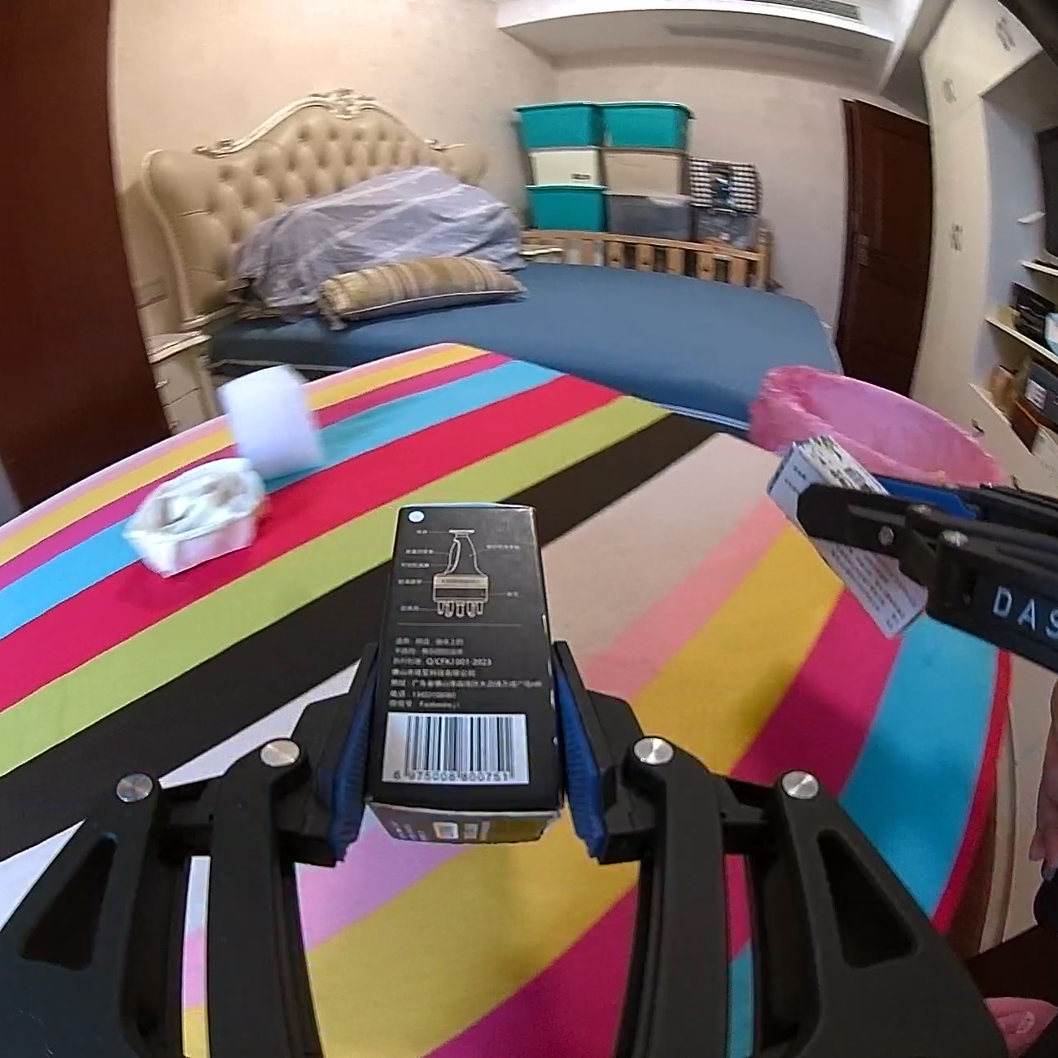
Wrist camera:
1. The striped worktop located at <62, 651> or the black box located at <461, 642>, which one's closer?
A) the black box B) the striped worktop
A
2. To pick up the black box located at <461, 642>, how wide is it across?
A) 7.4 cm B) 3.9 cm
B
